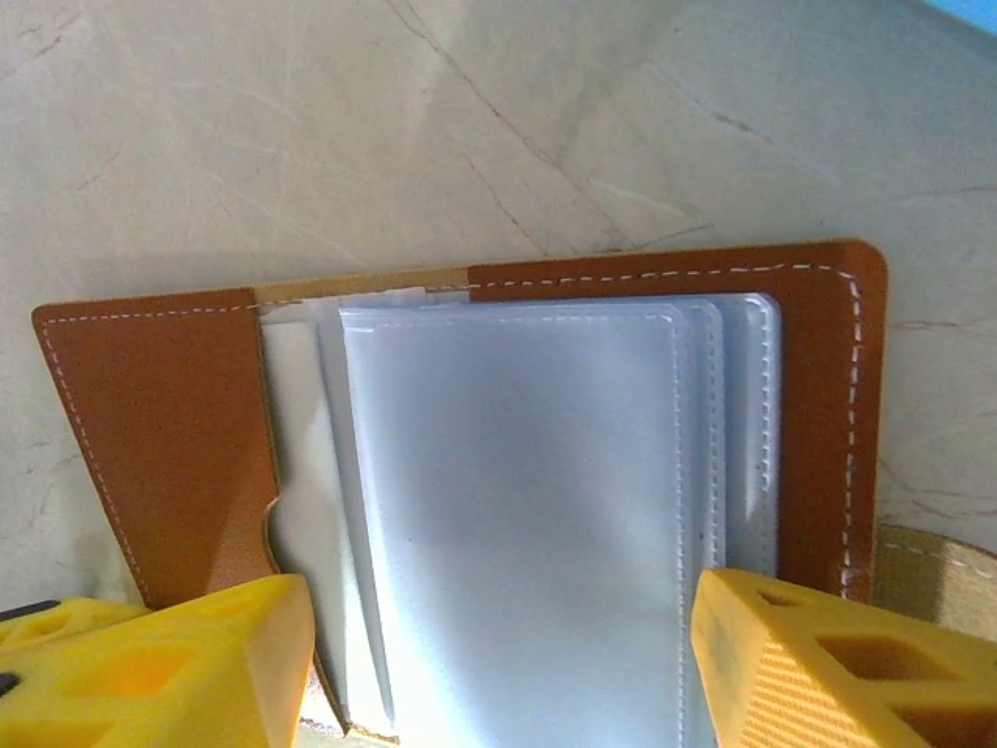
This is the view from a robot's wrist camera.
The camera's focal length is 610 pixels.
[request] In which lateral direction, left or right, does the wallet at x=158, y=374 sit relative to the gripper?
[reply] Left.
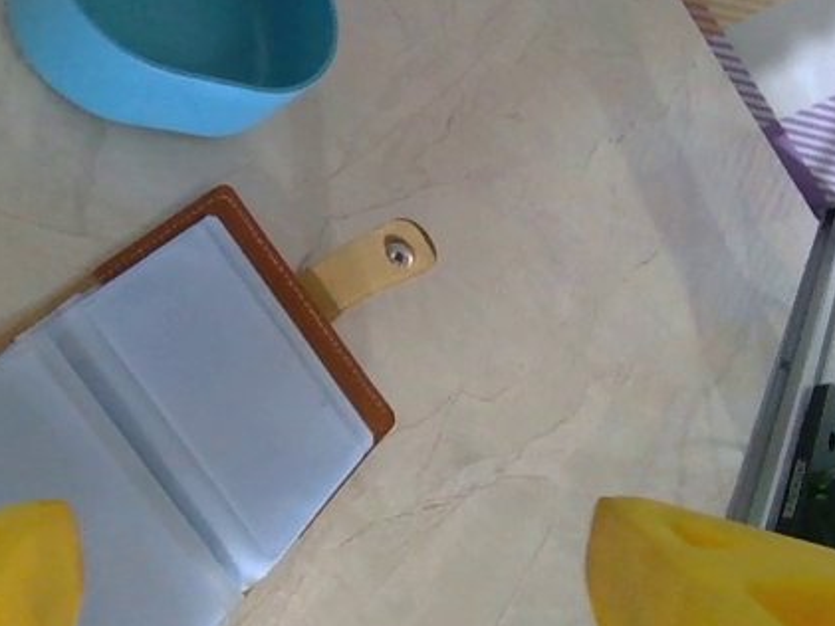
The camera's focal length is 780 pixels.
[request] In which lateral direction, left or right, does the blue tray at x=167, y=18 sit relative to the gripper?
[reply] Left.
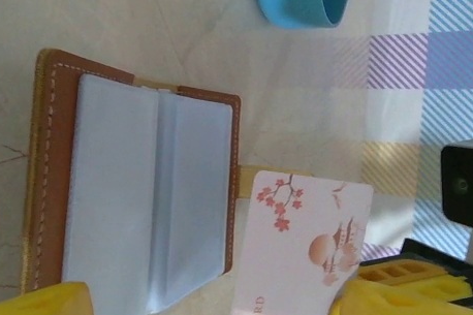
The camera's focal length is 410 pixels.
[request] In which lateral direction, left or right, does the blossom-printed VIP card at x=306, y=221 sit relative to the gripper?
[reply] Right.
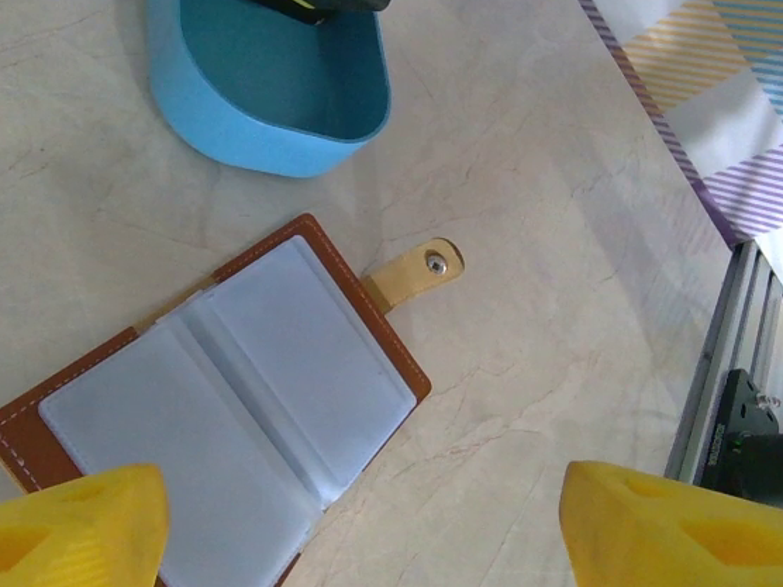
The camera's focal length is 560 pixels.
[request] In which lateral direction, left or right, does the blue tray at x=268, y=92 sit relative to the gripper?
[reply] Left.
